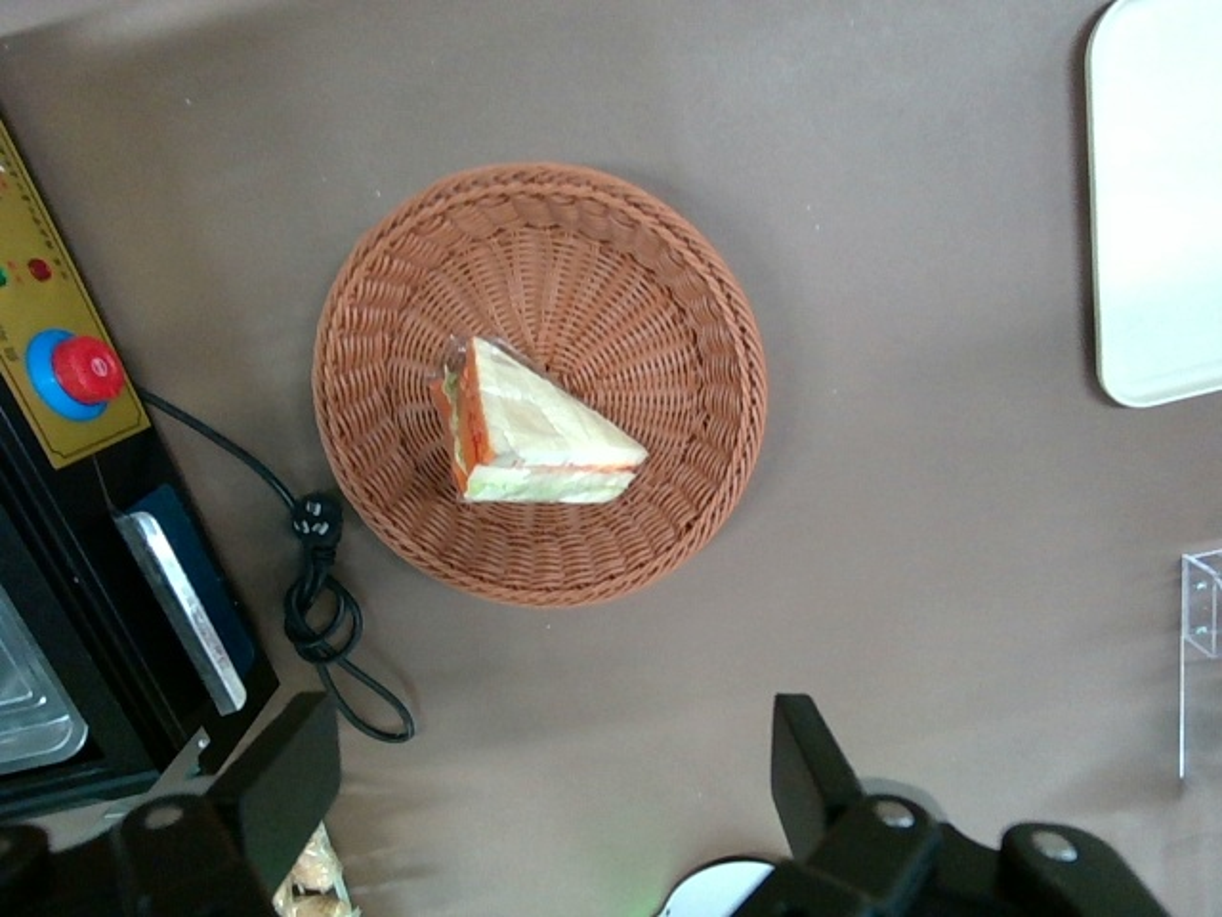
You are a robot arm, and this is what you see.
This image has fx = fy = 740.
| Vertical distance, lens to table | 20.5 inches |
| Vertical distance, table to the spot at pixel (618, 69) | 0.0 inches |
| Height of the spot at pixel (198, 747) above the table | 4.6 inches |
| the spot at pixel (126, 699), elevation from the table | 5.7 inches |
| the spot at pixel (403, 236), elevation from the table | 2.1 inches |
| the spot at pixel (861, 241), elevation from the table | 0.0 inches |
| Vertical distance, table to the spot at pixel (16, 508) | 5.8 inches |
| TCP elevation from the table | 15.1 inches |
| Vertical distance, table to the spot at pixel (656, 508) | 0.9 inches |
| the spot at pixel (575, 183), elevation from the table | 2.2 inches |
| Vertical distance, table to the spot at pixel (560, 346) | 0.6 inches |
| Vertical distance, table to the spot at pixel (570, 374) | 0.6 inches |
